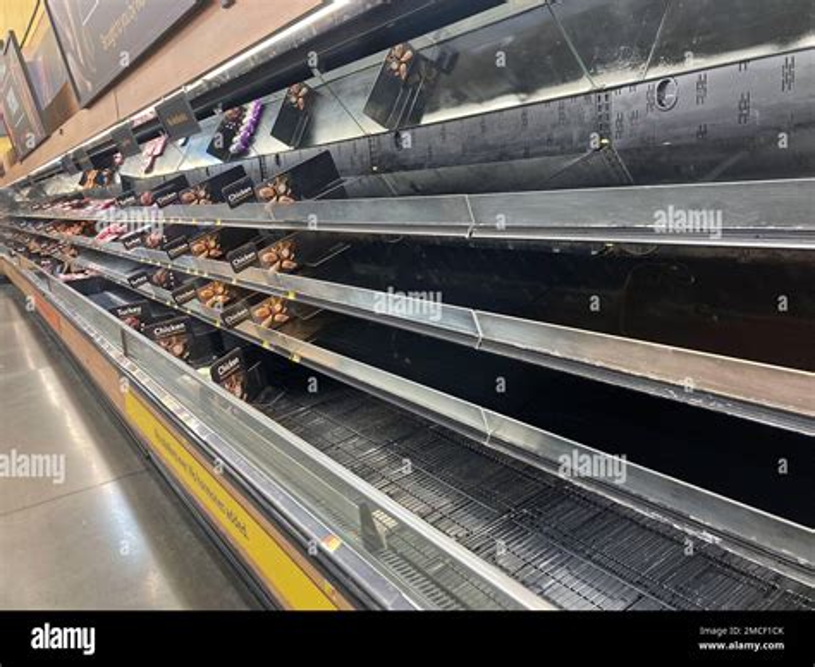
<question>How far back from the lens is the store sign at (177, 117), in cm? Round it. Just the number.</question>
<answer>315</answer>
